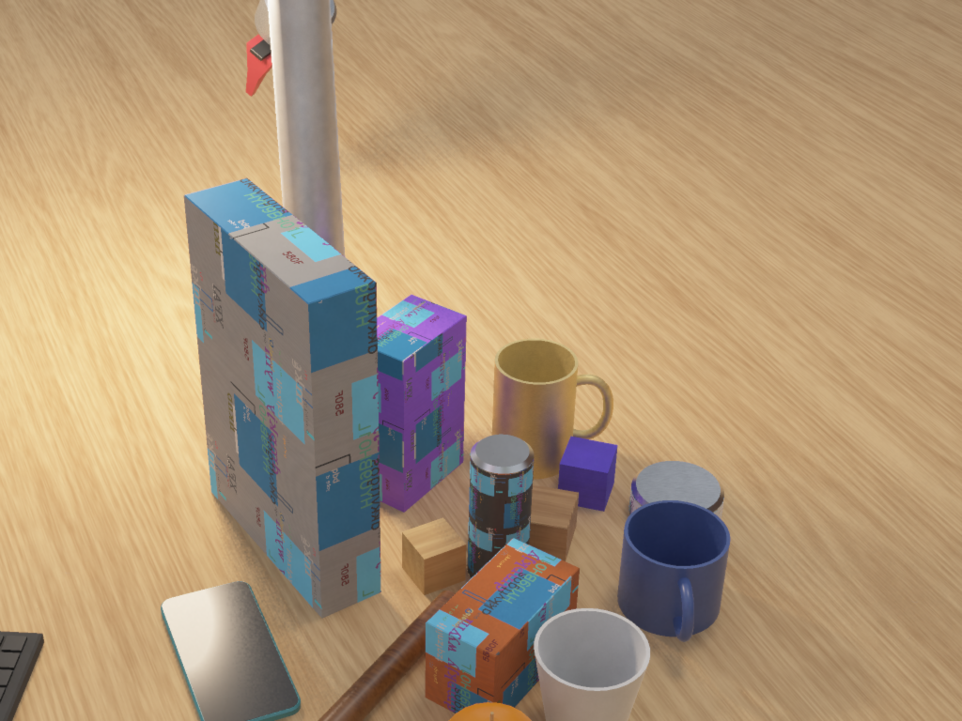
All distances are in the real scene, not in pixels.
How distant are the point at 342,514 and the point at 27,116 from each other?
1.108m

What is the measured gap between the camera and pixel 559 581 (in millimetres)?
1195

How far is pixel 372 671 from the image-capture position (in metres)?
1.186

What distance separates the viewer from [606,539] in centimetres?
136.7

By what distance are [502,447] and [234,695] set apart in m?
0.293

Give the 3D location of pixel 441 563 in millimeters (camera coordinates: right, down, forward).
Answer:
(-34, 174, 1289)

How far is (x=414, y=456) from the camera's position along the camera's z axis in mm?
1371

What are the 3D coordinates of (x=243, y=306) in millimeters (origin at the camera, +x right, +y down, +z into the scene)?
(-189, -43, 1203)

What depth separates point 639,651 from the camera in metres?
1.152

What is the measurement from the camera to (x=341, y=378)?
3.785ft

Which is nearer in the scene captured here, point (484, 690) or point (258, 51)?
point (484, 690)

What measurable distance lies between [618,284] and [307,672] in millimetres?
696

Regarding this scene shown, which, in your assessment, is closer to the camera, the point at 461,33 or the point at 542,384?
the point at 542,384

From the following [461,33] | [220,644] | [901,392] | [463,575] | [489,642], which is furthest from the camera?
[461,33]

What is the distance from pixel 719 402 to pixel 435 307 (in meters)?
0.350

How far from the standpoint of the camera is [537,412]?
1395mm

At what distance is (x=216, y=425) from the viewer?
134.1cm
